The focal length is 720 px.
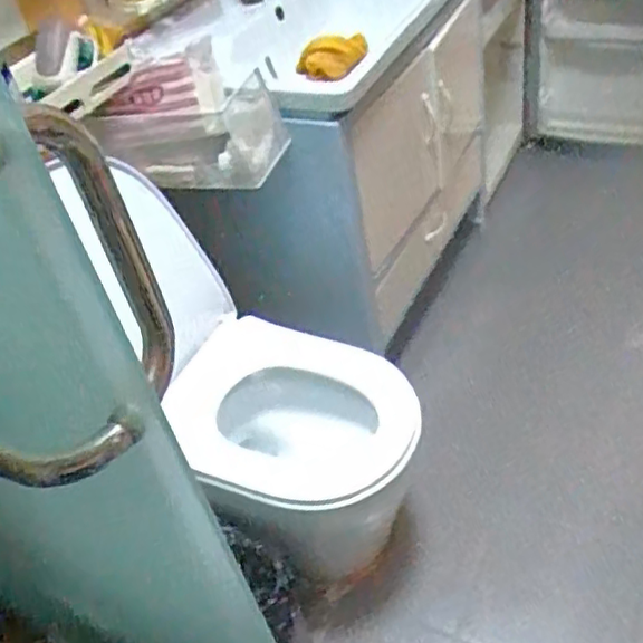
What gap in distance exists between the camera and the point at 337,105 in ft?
4.117

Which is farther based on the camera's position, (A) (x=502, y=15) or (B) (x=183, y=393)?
(A) (x=502, y=15)

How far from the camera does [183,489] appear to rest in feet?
2.040

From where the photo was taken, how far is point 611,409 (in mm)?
1712

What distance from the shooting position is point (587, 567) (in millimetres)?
1382

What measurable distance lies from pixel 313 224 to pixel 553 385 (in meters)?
0.745

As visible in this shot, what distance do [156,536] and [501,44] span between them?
2.046m

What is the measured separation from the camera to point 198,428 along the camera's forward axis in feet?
4.554

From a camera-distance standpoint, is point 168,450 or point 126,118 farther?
point 126,118

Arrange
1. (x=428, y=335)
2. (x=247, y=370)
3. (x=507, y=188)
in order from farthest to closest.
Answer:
(x=507, y=188) > (x=428, y=335) > (x=247, y=370)

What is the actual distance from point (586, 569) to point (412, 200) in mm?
866

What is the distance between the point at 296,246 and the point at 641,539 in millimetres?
916

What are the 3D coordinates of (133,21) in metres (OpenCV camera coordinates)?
(-0.342, -0.545, 1.319)

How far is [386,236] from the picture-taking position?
5.331 ft

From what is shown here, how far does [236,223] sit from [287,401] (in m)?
0.356

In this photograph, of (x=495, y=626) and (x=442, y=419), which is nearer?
(x=495, y=626)

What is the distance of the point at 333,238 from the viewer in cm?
152.3

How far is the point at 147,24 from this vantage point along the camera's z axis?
1371mm

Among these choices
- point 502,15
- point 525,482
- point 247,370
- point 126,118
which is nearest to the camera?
point 126,118

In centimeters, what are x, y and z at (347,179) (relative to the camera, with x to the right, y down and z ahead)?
(5.3, -28.5, 144.0)

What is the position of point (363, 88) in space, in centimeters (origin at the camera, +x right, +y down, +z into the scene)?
(7.4, -41.2, 127.3)

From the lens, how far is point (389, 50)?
135.8cm

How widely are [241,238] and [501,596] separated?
85.6 cm
